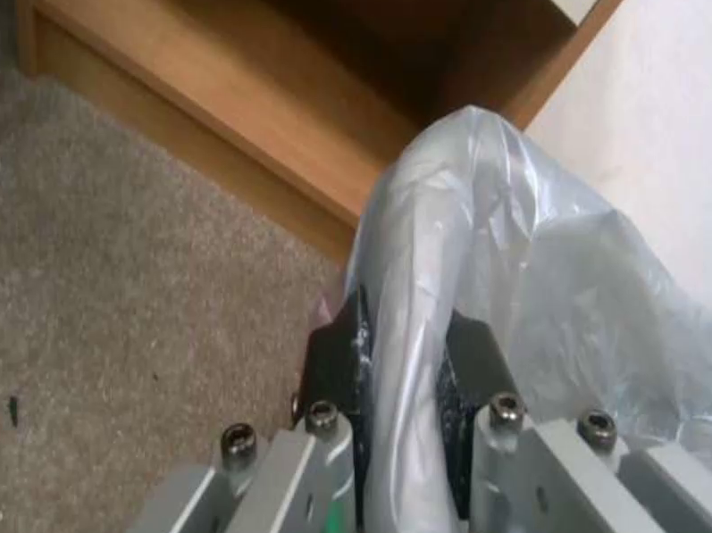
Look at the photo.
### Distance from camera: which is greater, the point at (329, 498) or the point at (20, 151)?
The point at (20, 151).

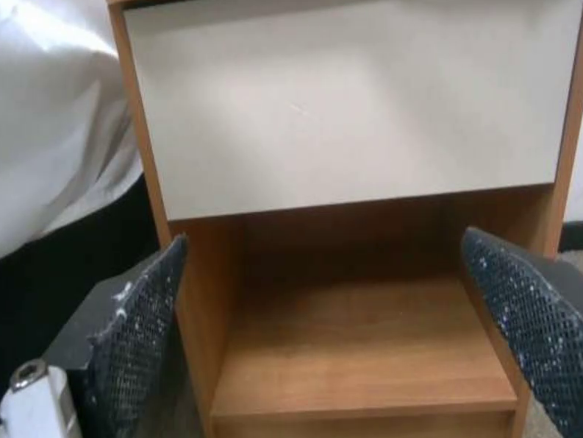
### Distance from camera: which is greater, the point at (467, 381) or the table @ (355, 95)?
The point at (467, 381).

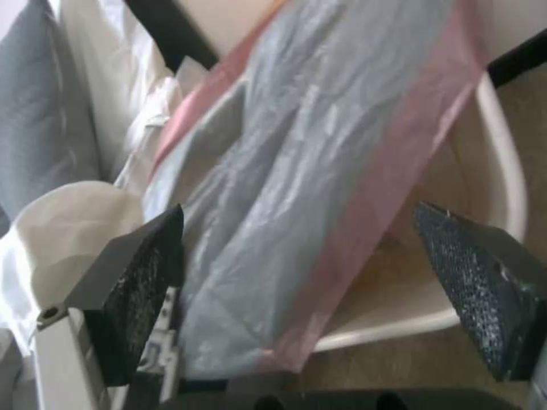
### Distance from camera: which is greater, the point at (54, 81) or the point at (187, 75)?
The point at (187, 75).

